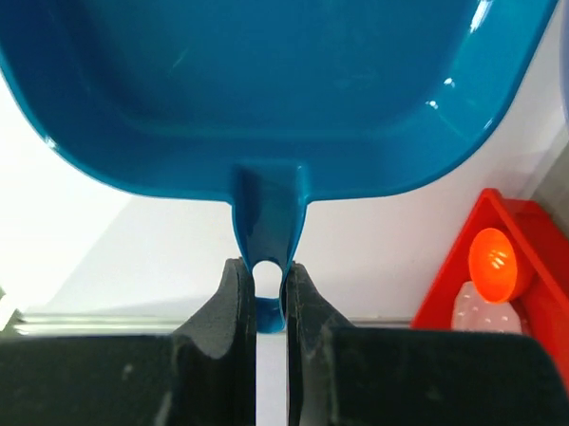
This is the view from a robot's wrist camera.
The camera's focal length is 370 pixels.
I'd like to know how much farther the point at (34, 327) is than the point at (16, 221) from where the camera is.
It's 17.3 centimeters deeper.
How far does the camera sit from the point at (209, 28)?
Its depth is about 9.9 centimeters.
which is nearer, the point at (206, 157) or the point at (322, 231)
Pretty sure it's the point at (206, 157).
So how far away from us is the point at (103, 276) in this picture?
Maybe 68.8 centimeters.
Give the depth of the point at (83, 308) relative to the camera.
That's 76.5 centimeters.
What's the 3D distance the point at (206, 157) to the point at (16, 221)?
Somewhere around 62.5 centimeters.
How far are the point at (34, 327) and the point at (103, 276) from each other?
Close to 22.7 centimeters.
